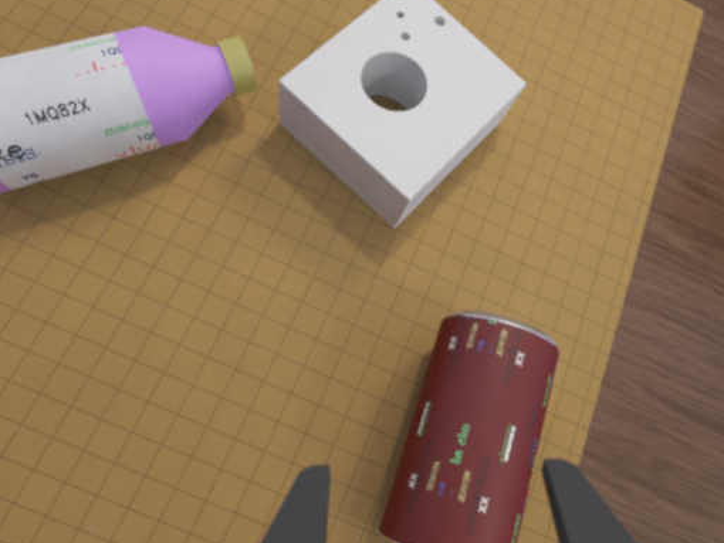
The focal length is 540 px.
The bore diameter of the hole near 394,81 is 4.0 cm.
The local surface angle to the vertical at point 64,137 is 32 degrees.
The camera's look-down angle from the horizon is 72 degrees.
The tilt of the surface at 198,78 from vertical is 43 degrees.
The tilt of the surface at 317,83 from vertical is 90 degrees.
